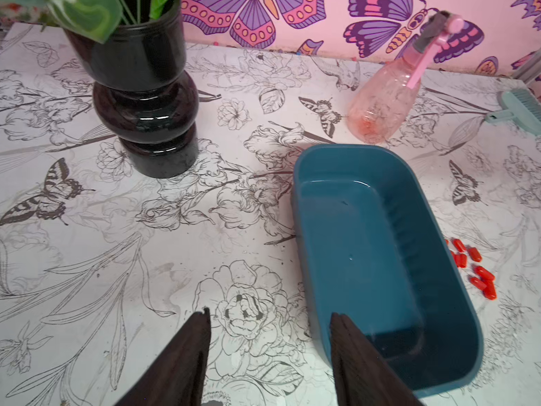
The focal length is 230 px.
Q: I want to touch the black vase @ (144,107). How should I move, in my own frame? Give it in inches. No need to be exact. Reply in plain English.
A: 5 inches left, 2 inches up and 7 inches forward to reach the black vase @ (144,107).
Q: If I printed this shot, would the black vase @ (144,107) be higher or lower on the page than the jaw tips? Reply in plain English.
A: In the shot, the black vase @ (144,107) appears higher than the jaw tips.
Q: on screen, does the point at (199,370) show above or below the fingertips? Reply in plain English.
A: The point at (199,370) appears below the fingertips in the 2D image.
